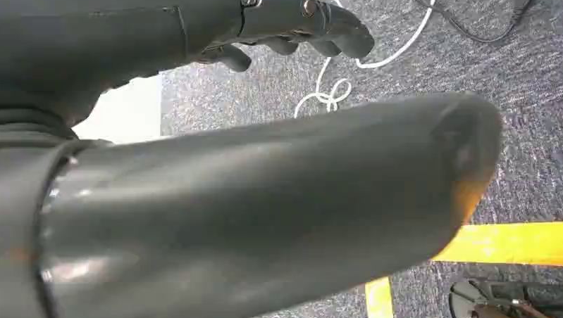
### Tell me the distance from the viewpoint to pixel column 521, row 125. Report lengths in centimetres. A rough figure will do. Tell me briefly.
From the viewpoint of this photo, pixel column 521, row 125 is 45 cm away.

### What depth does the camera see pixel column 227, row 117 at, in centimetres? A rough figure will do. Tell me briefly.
Pixel column 227, row 117 has a depth from the camera of 101 cm.

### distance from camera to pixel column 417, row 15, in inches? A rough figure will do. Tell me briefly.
Along the camera's viewing axis, pixel column 417, row 15 is 24 in out.

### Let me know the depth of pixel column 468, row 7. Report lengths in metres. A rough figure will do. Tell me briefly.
In this image, the depth of pixel column 468, row 7 is roughly 0.53 m.

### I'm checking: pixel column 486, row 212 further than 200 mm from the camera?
Yes

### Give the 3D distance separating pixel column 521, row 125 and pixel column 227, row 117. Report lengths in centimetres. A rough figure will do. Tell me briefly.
The distance of pixel column 521, row 125 from pixel column 227, row 117 is about 78 cm.

